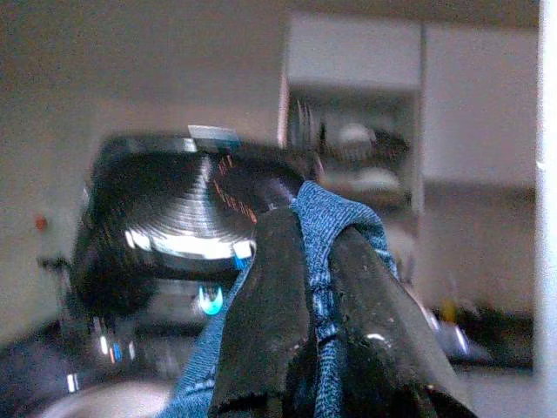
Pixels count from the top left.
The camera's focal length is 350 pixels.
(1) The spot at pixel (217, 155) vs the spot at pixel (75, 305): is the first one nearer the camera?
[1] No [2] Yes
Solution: 1
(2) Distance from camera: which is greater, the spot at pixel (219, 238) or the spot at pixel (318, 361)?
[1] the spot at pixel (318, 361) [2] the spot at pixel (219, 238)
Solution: 2
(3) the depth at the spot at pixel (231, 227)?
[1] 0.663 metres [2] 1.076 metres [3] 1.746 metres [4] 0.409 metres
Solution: 1
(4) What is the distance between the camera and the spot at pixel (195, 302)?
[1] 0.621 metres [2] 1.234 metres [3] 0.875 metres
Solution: 1
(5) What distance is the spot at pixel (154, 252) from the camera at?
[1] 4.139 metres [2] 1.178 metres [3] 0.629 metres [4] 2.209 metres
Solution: 3
